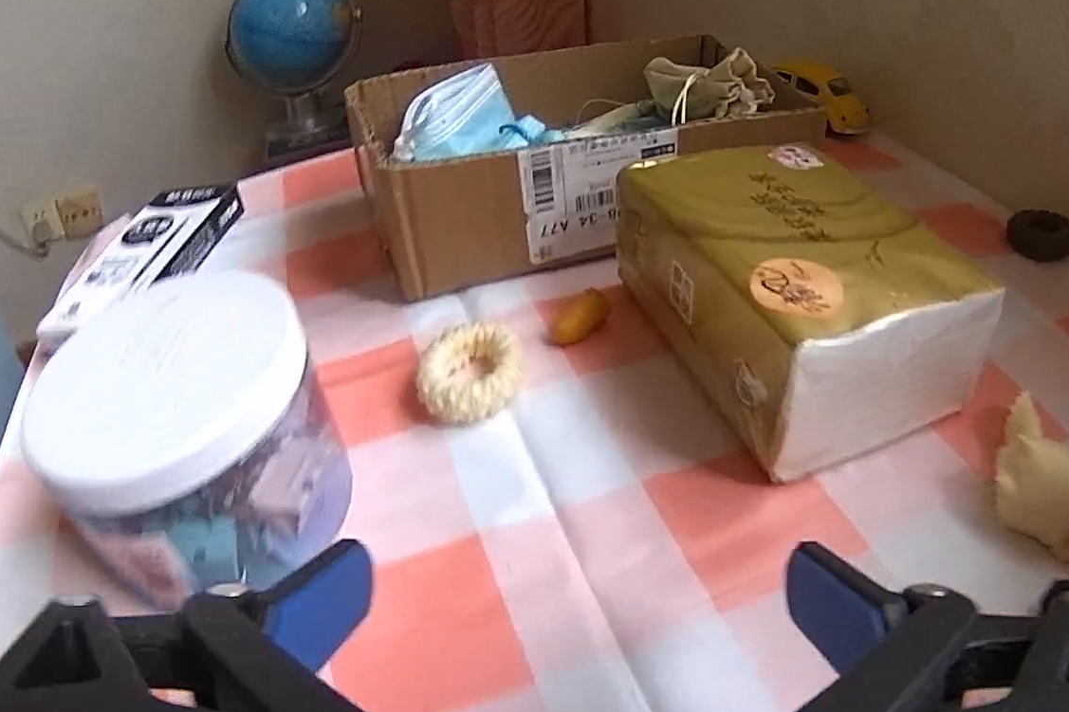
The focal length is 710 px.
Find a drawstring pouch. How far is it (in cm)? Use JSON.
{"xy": [709, 81], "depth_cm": 34.3}
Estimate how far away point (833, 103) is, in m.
0.447
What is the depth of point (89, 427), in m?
0.165
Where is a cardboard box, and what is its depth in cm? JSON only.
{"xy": [477, 219], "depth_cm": 29.9}
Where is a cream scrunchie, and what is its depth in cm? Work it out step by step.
Pixel: (469, 373)
Edges: (416, 391), (522, 356)
Size in pixels = √((522 − 416)² + (391 − 356)²) = 112 px
Physical size ≈ 4.1 cm
Depth = focal length × physical size / size in pixels = 710 × 4.1 / 112 = 26.0 cm
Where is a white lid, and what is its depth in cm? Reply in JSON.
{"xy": [173, 398], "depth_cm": 17.2}
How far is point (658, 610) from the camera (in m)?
0.196
